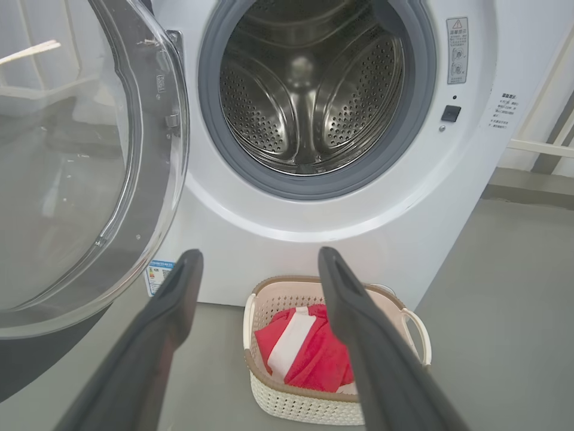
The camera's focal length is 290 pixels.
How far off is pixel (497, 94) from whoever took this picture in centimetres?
Estimated at 40.0 cm.
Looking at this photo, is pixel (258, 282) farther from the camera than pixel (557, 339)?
no
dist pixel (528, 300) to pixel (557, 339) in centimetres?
Around 11.3 cm.
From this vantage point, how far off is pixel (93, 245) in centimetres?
Depth: 29.1 cm.
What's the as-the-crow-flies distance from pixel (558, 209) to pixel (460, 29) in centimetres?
~124.8 cm
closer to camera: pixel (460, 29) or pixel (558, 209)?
Pixel (460, 29) is in front.
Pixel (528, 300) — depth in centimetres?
79.4 cm or so.
